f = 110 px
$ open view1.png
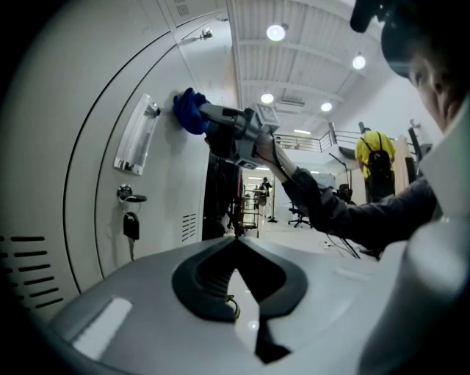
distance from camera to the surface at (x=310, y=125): 4.0 metres
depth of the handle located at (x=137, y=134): 0.1 metres
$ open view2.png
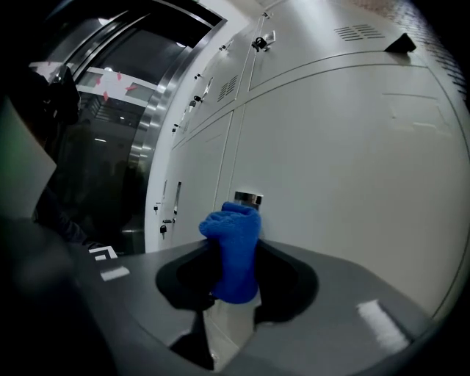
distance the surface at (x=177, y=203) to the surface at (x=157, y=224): 0.4 metres
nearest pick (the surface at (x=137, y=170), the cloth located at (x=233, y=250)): the cloth located at (x=233, y=250)
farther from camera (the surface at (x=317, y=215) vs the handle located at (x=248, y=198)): the handle located at (x=248, y=198)
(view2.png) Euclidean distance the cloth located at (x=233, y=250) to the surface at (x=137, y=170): 0.8 metres
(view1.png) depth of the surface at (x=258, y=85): 3.3 metres
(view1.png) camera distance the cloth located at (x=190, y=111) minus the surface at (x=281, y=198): -3.0 metres
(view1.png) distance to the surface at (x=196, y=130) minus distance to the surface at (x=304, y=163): -3.6 metres
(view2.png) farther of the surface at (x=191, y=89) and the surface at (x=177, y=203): the surface at (x=191, y=89)
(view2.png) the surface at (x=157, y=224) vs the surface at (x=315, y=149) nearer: the surface at (x=315, y=149)
